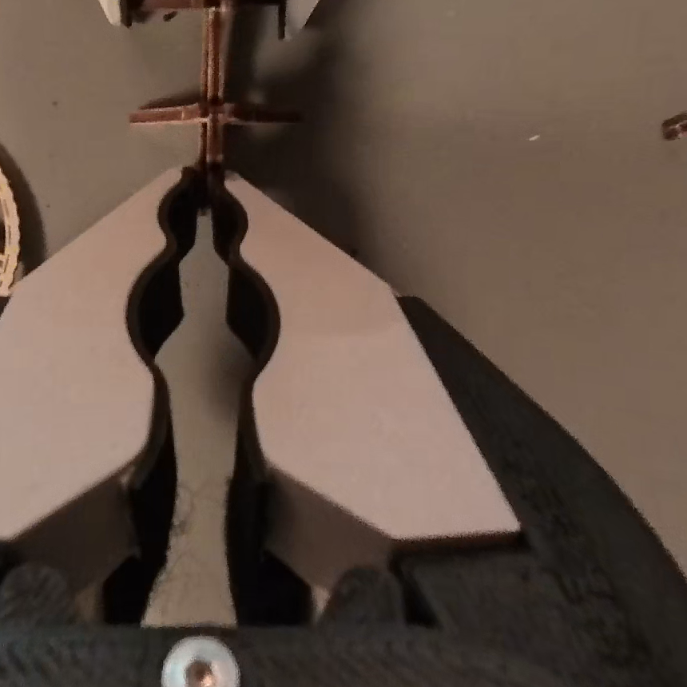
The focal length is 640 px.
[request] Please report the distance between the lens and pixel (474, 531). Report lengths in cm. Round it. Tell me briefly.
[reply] Looking through the camera, pixel (474, 531) is about 7cm away.
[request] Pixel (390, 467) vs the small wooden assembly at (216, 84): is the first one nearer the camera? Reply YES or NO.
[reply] YES
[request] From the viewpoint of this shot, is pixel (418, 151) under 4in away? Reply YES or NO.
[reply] NO
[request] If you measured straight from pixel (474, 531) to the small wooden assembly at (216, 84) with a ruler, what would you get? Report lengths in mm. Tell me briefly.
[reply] The distance separating pixel (474, 531) and the small wooden assembly at (216, 84) is roughly 107mm.
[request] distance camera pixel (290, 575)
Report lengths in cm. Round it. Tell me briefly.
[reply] Along the camera's viewing axis, pixel (290, 575) is 17cm out.
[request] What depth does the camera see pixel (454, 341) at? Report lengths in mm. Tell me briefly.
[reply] Pixel (454, 341) has a depth from the camera of 95mm.
